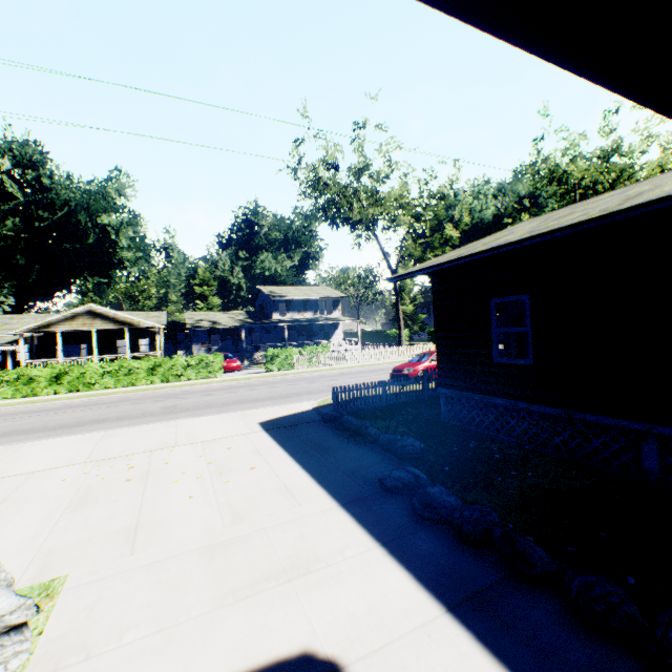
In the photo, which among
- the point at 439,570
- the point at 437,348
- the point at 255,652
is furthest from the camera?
the point at 437,348

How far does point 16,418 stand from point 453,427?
59.3ft

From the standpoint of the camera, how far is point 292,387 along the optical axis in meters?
18.6

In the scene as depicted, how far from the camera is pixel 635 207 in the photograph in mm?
4699

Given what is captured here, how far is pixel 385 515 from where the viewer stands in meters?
5.34

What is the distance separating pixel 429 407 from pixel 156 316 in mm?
36723

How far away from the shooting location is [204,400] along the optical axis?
16.3 metres

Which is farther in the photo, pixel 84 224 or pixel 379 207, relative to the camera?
pixel 84 224

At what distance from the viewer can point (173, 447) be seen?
9352 mm

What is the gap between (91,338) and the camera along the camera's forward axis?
33125 millimetres

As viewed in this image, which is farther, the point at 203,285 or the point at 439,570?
the point at 203,285

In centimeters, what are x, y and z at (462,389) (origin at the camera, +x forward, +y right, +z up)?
(944, 355, -149)

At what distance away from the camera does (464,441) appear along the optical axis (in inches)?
335

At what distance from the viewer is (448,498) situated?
16.7 ft

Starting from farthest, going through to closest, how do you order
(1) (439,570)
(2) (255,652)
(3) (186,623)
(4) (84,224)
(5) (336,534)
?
(4) (84,224), (5) (336,534), (1) (439,570), (3) (186,623), (2) (255,652)

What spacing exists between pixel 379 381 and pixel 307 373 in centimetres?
1253

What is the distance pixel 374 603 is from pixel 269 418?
8.66 meters

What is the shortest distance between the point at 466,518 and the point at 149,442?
9.03 meters

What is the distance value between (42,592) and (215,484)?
2.97 meters

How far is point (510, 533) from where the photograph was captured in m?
4.08

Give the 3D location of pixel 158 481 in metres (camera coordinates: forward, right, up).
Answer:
(7.15, -3.79, -3.09)

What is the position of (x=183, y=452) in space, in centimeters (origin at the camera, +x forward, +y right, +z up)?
(895, -407, -309)
